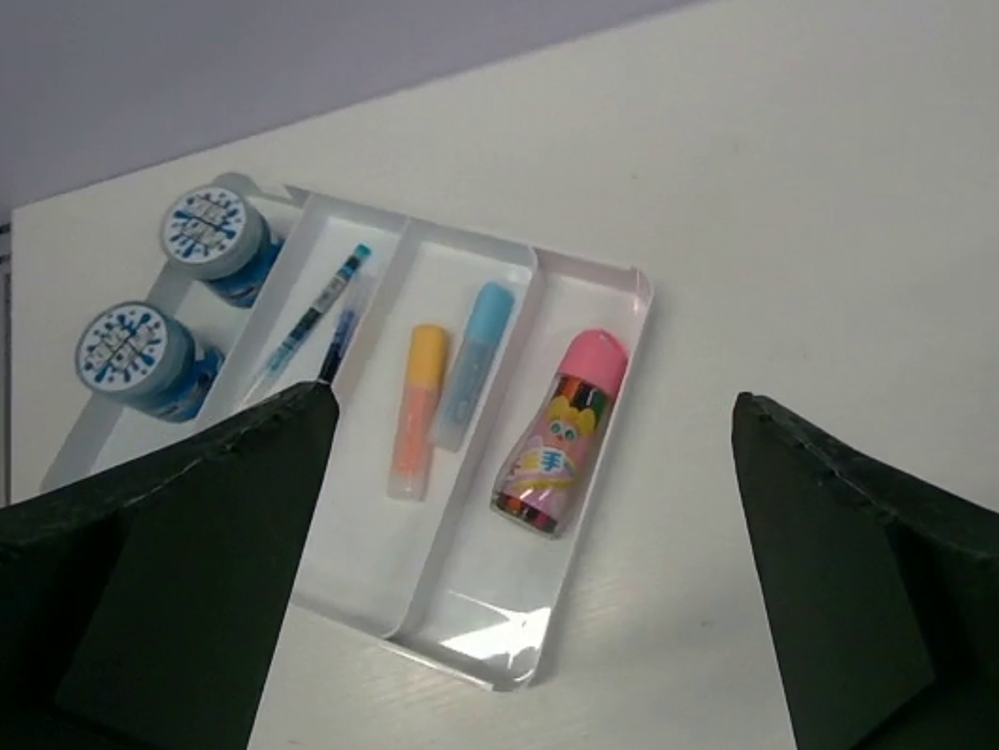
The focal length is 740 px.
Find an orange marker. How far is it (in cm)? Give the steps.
Location: (430, 342)
Edges: (404, 497), (432, 324)
Size in the image = √((432 − 404)² + (497 − 324)²) = 175 px
Actual size ≈ 11.7 cm
Distance = focal length × actual size ÷ size in the image = 740 × 11.7 ÷ 175 = 49.5 cm
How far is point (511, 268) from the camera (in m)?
0.542
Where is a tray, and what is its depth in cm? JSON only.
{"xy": [434, 577], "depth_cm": 45.9}
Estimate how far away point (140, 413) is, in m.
0.521
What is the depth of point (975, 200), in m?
0.538
